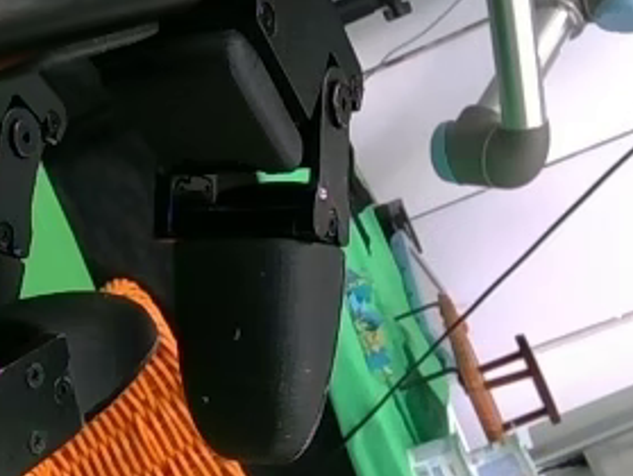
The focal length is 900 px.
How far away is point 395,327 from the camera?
1243 millimetres

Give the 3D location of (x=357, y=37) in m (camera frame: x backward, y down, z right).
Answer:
(-1.892, -0.425, 0.083)

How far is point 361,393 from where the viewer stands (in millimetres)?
914

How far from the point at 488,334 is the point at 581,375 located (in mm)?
231

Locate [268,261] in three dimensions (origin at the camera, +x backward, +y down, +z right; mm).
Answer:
(-139, 4, -8)

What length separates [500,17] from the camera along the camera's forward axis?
4.533 feet

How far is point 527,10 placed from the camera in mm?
1385

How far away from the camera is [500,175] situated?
151.1 cm

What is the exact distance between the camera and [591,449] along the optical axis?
4.980 ft

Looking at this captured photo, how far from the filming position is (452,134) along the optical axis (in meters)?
1.55

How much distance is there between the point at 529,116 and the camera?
1.45 metres

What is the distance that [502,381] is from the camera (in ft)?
3.72

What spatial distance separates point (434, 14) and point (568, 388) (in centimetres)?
88.6

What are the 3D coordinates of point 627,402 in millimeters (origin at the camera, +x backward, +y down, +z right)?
(-1564, 281, 526)
